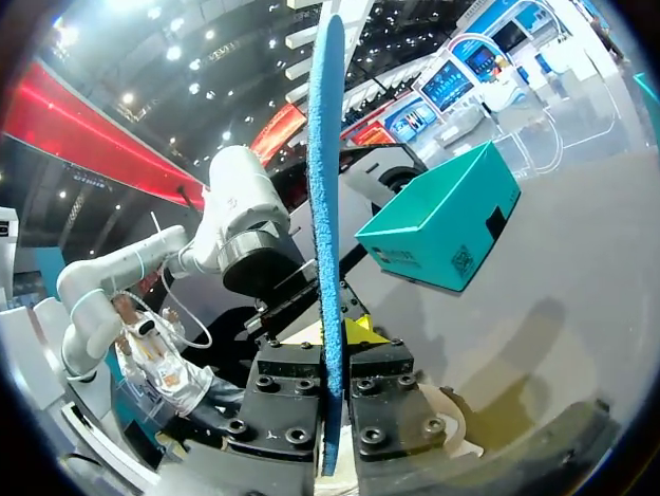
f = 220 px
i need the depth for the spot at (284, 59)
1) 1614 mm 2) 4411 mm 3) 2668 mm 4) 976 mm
2

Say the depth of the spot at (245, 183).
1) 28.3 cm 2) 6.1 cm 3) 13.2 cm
1

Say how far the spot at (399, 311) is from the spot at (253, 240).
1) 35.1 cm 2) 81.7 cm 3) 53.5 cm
1

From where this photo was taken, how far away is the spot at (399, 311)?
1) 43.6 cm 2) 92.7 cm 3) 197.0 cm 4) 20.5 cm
1

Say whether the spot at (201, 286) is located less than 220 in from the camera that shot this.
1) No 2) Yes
2

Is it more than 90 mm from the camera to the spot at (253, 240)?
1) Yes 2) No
1

